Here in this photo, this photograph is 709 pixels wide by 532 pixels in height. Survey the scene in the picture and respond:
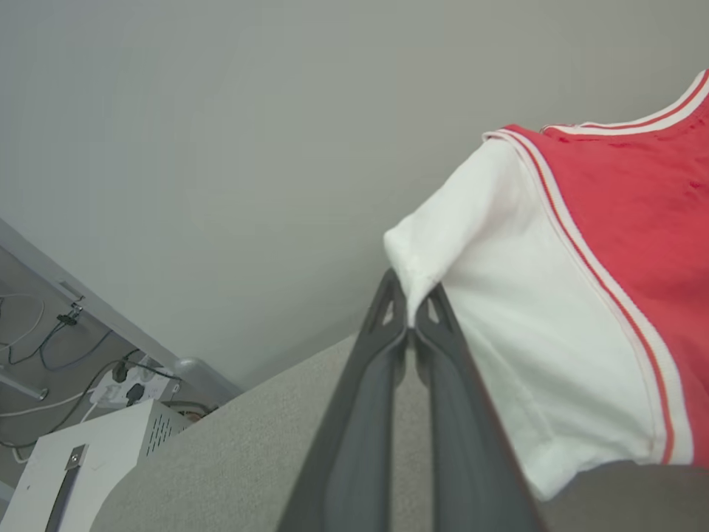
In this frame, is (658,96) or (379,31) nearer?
(379,31)

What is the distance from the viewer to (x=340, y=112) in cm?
43.0

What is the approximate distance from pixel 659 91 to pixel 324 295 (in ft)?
2.143

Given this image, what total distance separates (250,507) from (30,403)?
113.6 centimetres

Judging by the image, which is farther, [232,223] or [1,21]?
[232,223]

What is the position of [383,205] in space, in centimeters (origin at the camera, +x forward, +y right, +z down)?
(52.8, 4.3, -8.9)

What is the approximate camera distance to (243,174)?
450 millimetres

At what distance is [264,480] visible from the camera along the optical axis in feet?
1.025

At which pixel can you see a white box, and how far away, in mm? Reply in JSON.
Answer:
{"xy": [71, 459], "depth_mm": 658}

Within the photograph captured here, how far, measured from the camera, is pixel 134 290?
20.30 inches

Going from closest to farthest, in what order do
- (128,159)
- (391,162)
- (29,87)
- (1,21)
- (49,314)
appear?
(1,21) → (29,87) → (128,159) → (391,162) → (49,314)

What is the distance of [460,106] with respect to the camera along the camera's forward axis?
1.507 ft

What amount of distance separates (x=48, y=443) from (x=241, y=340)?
1.413 ft

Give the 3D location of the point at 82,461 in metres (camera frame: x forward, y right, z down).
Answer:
(0.649, -0.459, 0.330)

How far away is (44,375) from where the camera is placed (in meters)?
1.145

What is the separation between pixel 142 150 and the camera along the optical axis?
40.8cm

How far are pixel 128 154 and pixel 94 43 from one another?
0.108m

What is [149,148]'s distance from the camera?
407 mm
